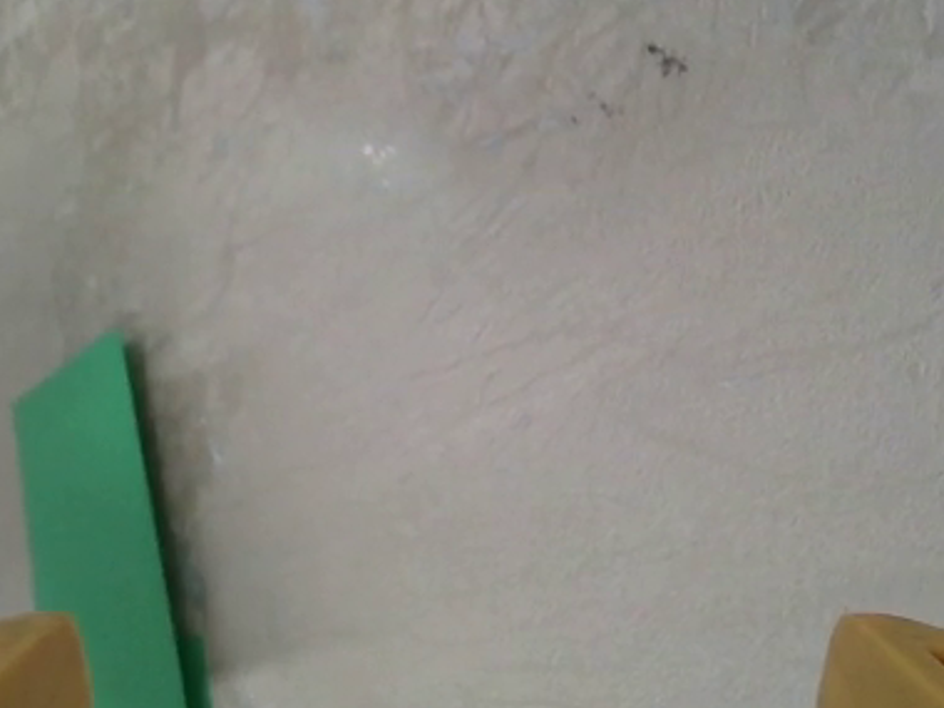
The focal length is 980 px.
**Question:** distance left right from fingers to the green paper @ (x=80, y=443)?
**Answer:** 13.5 centimetres left

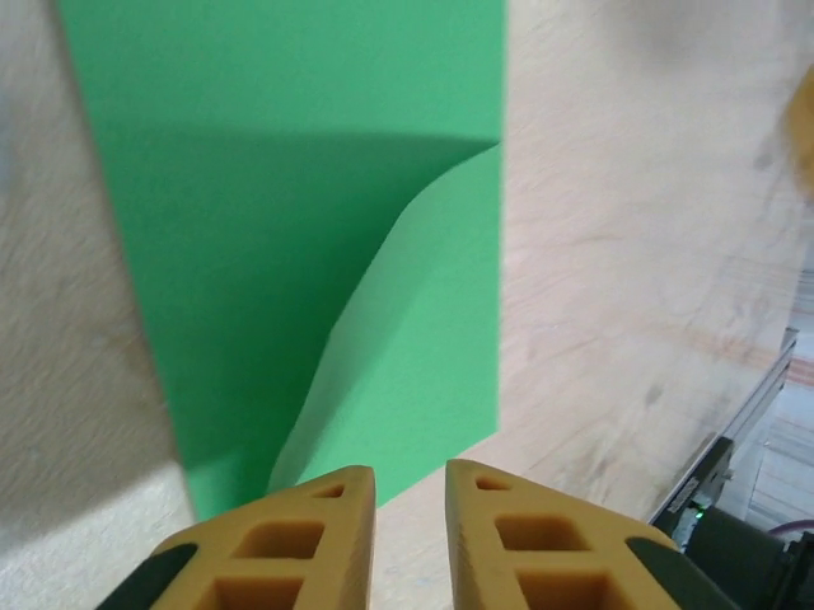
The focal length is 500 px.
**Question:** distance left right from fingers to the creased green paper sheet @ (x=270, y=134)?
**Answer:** 2.6 centimetres left

